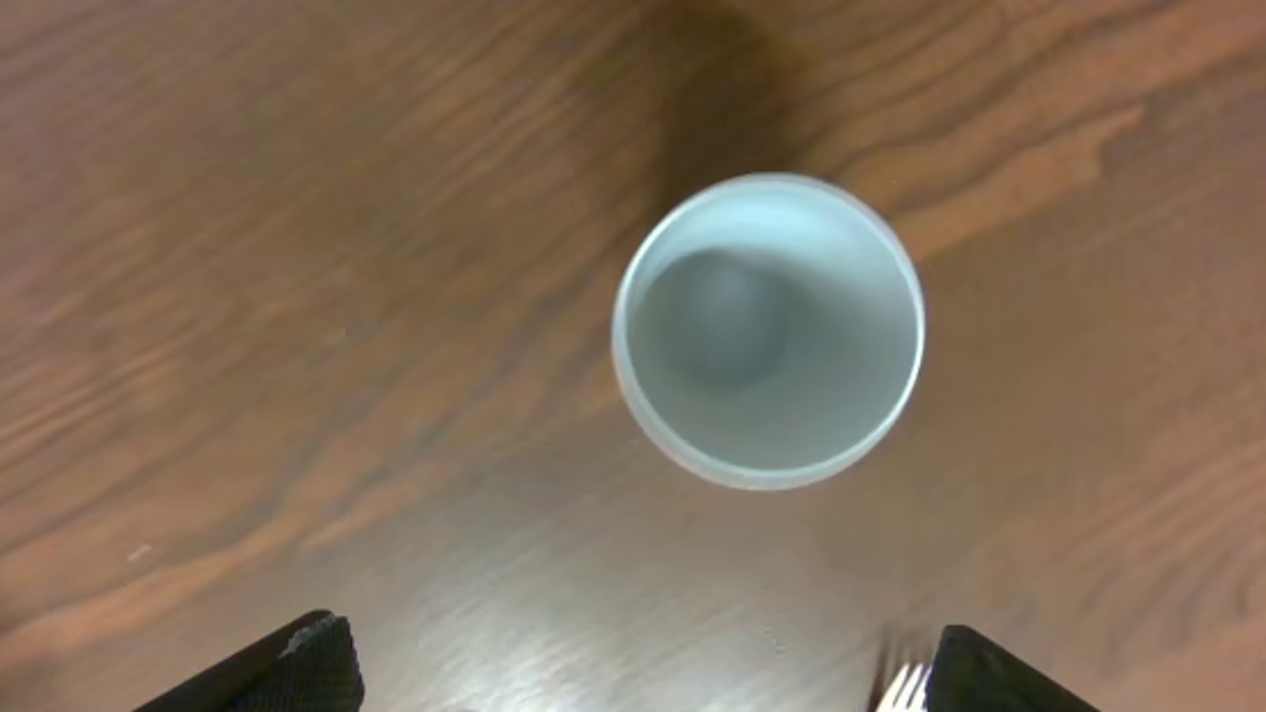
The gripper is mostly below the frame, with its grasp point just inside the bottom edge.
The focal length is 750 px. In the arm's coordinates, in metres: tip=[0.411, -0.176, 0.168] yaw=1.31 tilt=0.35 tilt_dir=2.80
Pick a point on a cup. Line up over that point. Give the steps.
Cup: pixel (770, 333)
Going straight down, the gripper lands at: (620, 465)
Gap right in the image ~ 0.052 m
Gap up in the image ~ 0.048 m
Image right, in the arm's axes = (cos(yaw), sin(yaw)) = (cos(1.31), sin(1.31)) = (0.258, 0.966)
Image up, in the arm's axes = (-sin(yaw), cos(yaw)) = (-0.966, 0.258)
Move = gap right * image right + gap up * image up = 0.052 * (0.258, 0.966) + 0.048 * (-0.966, 0.258) = (-0.033, 0.063) m
New position = tip + move = (0.411, -0.176) + (-0.033, 0.063) = (0.378, -0.113) m
Length of the move = sqrt((-0.033)**2 + 0.063**2) = 0.071 m
Lined up already (within 0.02 m)? 0.071 >= 0.02, so no
